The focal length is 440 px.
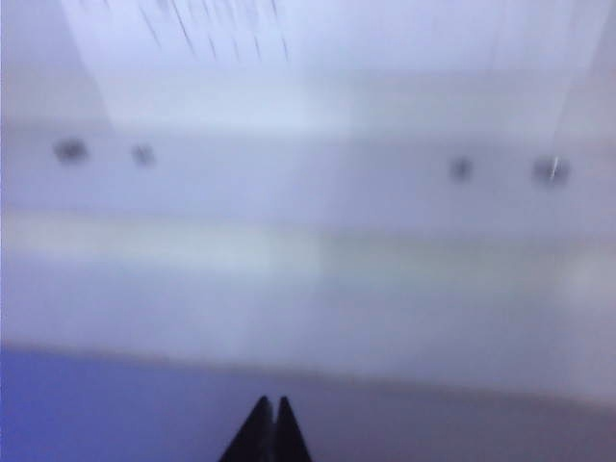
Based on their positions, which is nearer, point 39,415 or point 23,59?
point 39,415

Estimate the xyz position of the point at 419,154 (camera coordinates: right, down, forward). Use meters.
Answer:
(0.044, -0.032, 0.184)

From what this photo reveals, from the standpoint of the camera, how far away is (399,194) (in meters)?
0.174

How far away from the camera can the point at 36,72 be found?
0.635 feet

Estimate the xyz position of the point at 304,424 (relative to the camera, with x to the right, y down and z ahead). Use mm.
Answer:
(-3, 56, 126)

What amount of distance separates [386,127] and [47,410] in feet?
0.518

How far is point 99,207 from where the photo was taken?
0.182m

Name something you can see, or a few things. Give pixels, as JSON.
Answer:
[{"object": "blurred white panel", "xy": [308, 241]}]

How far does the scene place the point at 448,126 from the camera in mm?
181

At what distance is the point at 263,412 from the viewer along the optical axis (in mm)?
86

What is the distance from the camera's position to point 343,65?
0.174m

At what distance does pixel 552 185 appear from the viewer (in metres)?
0.169

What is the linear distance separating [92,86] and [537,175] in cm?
19.0

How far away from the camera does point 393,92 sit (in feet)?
0.583

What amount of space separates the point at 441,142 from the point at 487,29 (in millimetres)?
45

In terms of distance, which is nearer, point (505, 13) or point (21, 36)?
point (505, 13)

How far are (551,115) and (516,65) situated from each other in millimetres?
25
